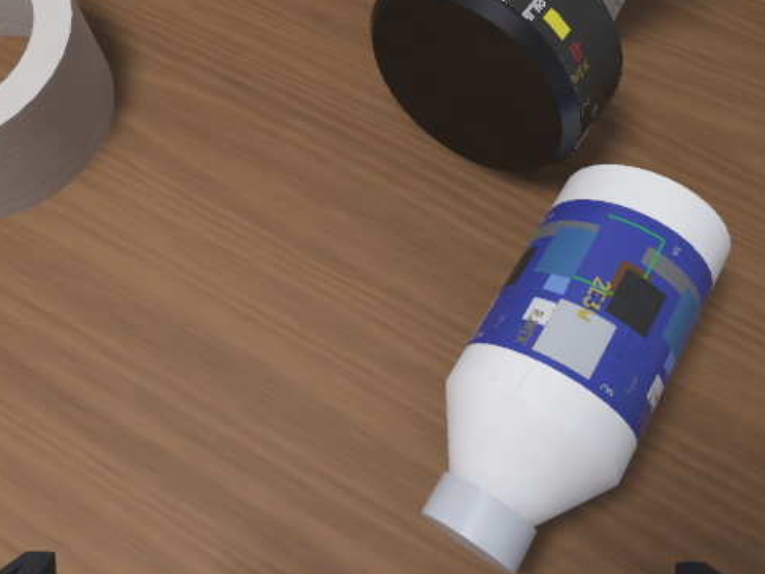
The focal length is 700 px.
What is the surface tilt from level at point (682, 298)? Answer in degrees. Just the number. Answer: 37
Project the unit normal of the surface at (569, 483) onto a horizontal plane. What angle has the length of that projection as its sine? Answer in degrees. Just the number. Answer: 49
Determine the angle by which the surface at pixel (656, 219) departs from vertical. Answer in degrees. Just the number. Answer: 88
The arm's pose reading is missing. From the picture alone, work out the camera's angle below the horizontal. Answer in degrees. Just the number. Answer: 71
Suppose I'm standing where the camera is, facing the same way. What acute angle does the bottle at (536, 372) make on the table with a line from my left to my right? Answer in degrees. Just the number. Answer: 57
